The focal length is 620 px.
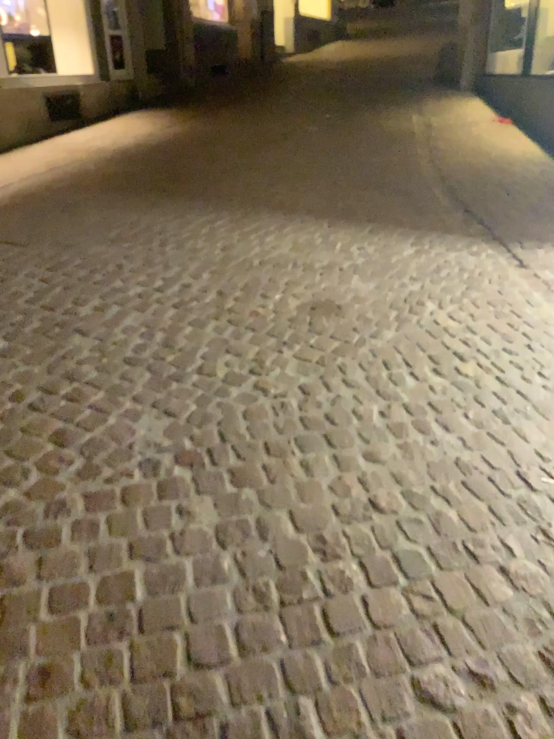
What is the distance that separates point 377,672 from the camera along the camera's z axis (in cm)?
135

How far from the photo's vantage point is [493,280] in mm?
3354

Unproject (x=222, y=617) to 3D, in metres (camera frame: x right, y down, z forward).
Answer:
(-0.12, 0.59, 1.44)

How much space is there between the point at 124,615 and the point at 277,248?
256 cm

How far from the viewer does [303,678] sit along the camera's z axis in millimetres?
1324

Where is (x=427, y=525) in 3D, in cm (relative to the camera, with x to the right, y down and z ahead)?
(42, 46, 173)

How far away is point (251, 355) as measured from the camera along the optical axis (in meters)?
2.50

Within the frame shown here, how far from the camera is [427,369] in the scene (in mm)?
2467

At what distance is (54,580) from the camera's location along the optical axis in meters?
1.50

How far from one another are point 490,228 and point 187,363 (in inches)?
104

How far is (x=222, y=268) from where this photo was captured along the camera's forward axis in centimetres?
333

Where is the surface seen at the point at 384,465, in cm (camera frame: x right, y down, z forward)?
(34, 32, 194)

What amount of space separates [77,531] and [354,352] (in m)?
1.35

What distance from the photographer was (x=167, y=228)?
3865 millimetres

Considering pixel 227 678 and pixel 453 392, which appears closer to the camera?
pixel 227 678

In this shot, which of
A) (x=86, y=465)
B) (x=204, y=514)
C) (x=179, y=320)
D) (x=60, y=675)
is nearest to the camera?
(x=60, y=675)

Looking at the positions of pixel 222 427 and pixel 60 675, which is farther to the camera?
pixel 222 427

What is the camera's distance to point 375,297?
3082 millimetres

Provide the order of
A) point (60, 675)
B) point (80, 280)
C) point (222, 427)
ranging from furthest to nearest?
1. point (80, 280)
2. point (222, 427)
3. point (60, 675)

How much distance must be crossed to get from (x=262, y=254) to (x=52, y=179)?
241 centimetres

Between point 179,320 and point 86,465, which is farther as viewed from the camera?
point 179,320

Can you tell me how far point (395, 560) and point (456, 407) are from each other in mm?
796

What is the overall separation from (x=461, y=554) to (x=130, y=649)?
872 millimetres
